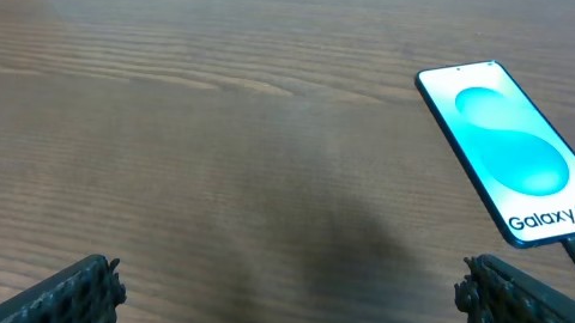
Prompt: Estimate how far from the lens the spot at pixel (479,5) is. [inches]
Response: 15.5 inches

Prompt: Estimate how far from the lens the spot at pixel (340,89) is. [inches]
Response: 12.5 inches

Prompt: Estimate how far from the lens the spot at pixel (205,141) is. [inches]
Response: 11.2 inches

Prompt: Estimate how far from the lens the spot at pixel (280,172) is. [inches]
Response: 10.4 inches

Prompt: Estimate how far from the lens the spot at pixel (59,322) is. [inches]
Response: 3.1 inches

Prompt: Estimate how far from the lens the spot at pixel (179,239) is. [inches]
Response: 9.3 inches

